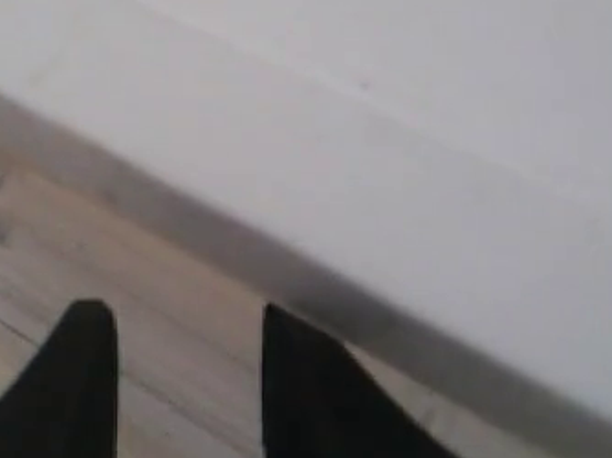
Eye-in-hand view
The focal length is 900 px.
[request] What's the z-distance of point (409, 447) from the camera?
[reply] 85 mm
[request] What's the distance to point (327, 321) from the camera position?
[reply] 102 mm
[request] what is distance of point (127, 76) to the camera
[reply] 101 mm
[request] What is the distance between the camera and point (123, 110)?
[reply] 98 mm
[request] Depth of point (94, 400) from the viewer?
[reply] 96 mm
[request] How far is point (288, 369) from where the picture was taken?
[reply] 100 mm
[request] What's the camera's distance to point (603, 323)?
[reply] 92 mm
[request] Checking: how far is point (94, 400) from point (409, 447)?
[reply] 33 mm
